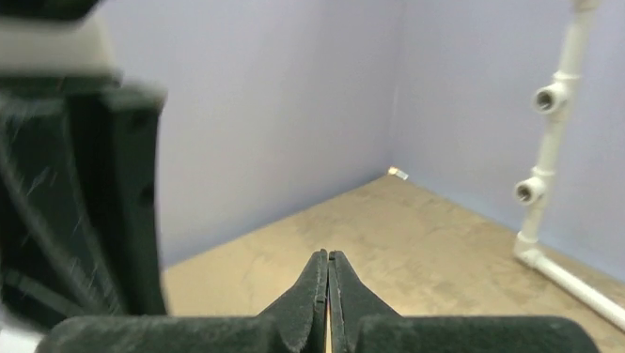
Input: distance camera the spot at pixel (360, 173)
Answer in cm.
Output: 98.4 cm
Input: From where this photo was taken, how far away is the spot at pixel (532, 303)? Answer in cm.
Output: 60.4 cm
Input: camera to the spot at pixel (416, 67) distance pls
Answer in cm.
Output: 89.8 cm
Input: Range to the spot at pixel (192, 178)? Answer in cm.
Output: 71.9 cm
